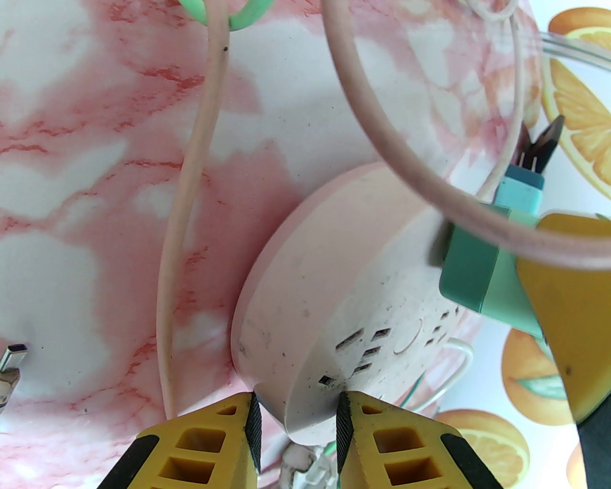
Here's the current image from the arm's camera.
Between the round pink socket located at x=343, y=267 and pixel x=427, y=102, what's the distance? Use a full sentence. Between the round pink socket located at x=343, y=267 and pixel x=427, y=102, the distance is 3.6 inches.
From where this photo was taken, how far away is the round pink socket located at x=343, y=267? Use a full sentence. The round pink socket located at x=343, y=267 appears at a camera distance of 2.7 inches.
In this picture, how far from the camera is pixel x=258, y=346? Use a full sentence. Pixel x=258, y=346 has a depth from the camera of 3.0 inches.
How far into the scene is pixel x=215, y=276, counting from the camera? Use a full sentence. The depth of pixel x=215, y=276 is 3.1 inches.
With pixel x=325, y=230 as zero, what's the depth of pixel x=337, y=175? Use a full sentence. How much farther pixel x=337, y=175 is than pixel x=325, y=230 from the camera: 0.8 inches.
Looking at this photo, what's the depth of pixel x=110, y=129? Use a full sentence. The picture puts pixel x=110, y=129 at a depth of 2.0 inches.
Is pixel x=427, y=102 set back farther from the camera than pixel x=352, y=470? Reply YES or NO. YES.
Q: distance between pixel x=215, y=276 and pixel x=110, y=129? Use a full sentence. Pixel x=215, y=276 and pixel x=110, y=129 are 1.7 inches apart.
